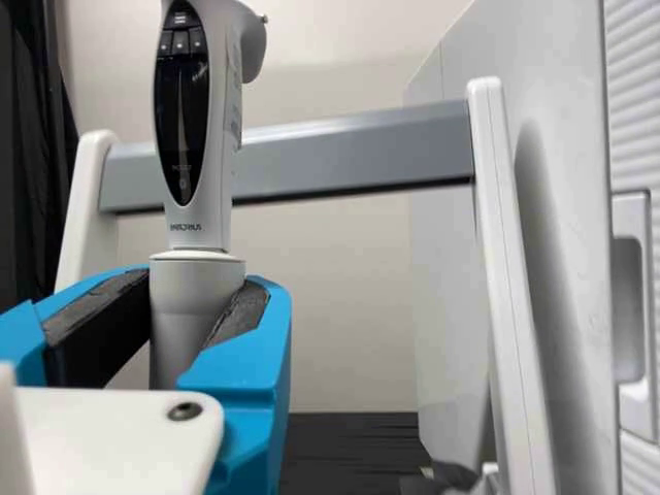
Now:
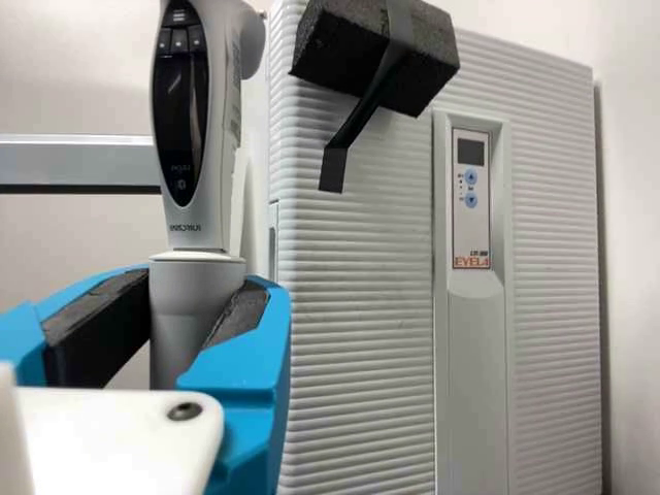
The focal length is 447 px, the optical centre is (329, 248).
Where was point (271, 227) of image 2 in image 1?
[623, 233]
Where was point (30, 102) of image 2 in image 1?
hidden
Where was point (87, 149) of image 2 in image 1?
[315, 141]
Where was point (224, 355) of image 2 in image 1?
on the gripper
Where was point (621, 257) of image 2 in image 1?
out of view
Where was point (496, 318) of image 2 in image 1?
out of view
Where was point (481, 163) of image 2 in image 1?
out of view
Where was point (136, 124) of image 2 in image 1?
[305, 104]
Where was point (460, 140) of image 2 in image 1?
out of view
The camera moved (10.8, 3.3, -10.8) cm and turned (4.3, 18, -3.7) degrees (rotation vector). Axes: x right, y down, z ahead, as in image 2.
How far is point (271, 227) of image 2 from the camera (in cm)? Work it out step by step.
In image 1: (623, 233)
Lens distortion: small
Corrected for the turn = (623, 233) rotated by (-4.3, -18, 3.7) degrees = (451, 279)
Shift in x = 451 - 271 = 180 px
Pixels from centre = 451 - 329 = 122 px
Depth = (focal length × move right - pixels from centre × move ahead) / shift = (447 × 10.8 - 122 × (-10.8)) / 180 = (4827.6 - (-1317.6)) / 180 = 6145.2 / 180 = 34.1 cm
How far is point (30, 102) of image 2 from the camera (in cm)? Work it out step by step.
In image 1: hidden, so can't triangulate
Depth by eye ≈ 104.8 cm
